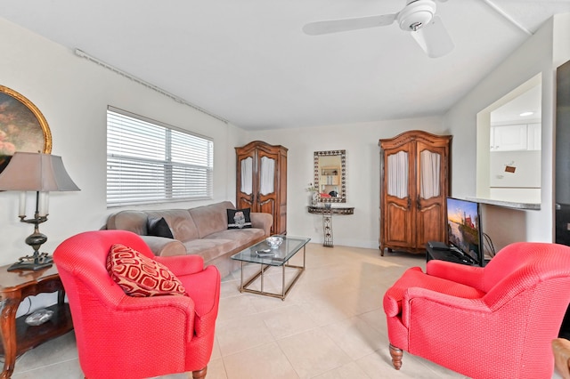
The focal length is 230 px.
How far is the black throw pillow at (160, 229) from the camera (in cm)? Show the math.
Edges: (147, 232), (172, 232)
Actual size ~ 27.4 cm
Apparent size = 172 - 147 = 25 px
Depth = focal length * actual size / apparent size = 230 * 27.4 / 25 = 252.1 cm
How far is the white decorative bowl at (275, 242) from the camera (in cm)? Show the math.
Edges: (265, 240), (283, 240)
Actual size ~ 21.2 cm
Apparent size = 283 - 265 = 18 px
Depth = focal length * actual size / apparent size = 230 * 21.2 / 18 = 270.9 cm
